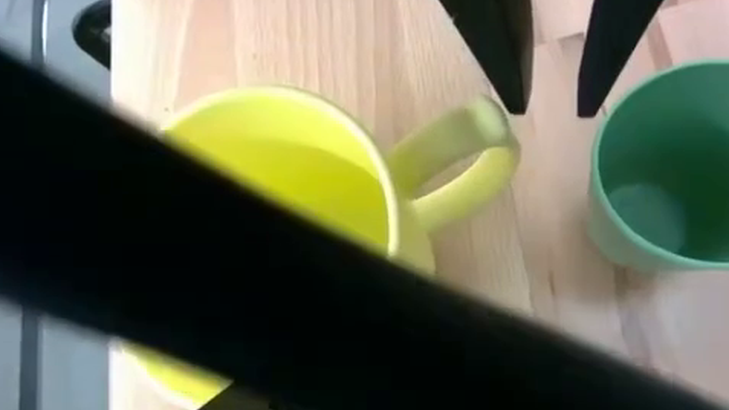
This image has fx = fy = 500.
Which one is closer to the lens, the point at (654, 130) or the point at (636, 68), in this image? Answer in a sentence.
The closer one is the point at (654, 130).

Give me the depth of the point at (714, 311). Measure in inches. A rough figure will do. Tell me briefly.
Approximately 12 inches.

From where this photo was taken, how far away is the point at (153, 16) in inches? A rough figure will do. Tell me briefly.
Somewhere near 11 inches.

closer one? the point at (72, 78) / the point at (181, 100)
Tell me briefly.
the point at (181, 100)

